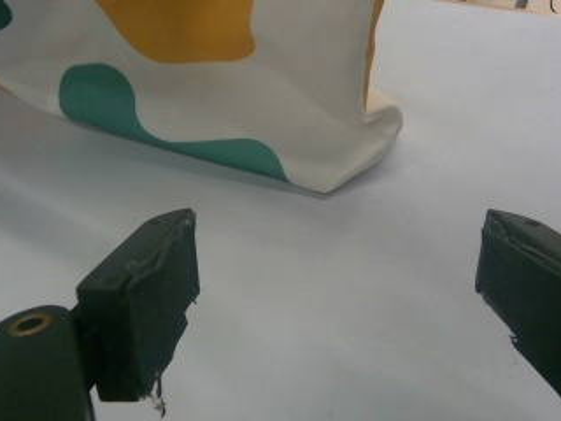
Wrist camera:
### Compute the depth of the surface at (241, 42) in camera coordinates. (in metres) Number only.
0.192

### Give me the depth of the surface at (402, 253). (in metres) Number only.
0.182

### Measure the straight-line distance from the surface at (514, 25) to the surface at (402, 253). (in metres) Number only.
0.271

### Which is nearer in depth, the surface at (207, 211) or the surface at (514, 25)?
surface at (207, 211)

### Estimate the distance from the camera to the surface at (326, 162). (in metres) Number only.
0.205

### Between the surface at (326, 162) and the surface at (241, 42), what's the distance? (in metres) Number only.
0.074

